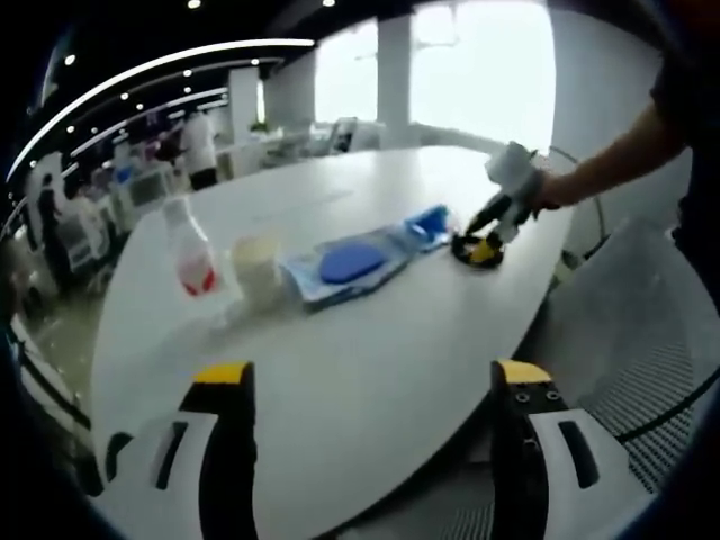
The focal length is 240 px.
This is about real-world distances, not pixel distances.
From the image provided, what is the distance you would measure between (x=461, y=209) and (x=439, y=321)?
41.2cm

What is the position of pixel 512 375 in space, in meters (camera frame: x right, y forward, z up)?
(0.063, 0.083, -0.048)

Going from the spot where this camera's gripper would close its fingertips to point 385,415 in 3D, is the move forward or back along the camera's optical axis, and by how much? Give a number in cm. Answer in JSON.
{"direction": "forward", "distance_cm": 6.8}

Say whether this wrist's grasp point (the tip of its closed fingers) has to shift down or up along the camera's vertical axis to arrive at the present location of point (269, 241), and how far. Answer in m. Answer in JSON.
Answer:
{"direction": "up", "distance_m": 0.083}

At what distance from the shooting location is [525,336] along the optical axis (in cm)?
25.7

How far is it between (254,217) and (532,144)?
2.431 metres

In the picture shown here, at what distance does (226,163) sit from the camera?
8.089 feet

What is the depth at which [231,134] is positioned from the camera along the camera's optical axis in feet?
12.941

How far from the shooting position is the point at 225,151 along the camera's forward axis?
2341mm

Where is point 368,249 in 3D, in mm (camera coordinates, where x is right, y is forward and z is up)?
(-2, 406, 28)

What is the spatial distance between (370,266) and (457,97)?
2.670 m

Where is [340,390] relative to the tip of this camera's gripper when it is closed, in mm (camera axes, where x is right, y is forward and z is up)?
(-26, 89, -74)

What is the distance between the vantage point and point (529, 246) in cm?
44.5

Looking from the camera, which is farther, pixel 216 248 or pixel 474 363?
pixel 216 248

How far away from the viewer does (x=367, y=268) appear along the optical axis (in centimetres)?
36.6

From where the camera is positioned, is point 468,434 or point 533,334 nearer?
point 468,434

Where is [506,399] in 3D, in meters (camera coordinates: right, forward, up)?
(0.052, 0.070, -0.051)

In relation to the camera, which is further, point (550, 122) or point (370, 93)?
point (370, 93)

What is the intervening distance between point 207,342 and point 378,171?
85.8 cm

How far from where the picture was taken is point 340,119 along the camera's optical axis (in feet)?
8.509

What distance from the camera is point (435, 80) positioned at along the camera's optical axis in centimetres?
207.9

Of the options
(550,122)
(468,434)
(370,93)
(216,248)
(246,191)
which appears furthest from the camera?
(370,93)

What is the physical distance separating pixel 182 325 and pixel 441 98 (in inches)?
117.03

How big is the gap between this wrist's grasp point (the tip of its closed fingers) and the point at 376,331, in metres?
0.157

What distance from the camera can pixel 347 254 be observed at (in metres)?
0.389

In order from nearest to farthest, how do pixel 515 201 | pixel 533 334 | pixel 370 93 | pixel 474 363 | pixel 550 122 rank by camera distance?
1. pixel 474 363
2. pixel 533 334
3. pixel 515 201
4. pixel 550 122
5. pixel 370 93

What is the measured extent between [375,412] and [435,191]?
26.43 inches
